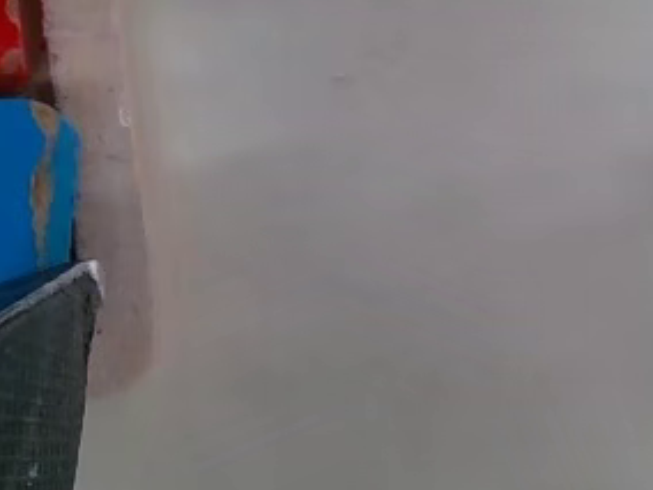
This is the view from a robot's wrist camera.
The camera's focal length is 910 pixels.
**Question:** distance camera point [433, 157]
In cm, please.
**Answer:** ~11.8 centimetres

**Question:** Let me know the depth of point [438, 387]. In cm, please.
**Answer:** ~11.3 centimetres

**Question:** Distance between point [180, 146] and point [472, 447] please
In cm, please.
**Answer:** ~5.2 centimetres

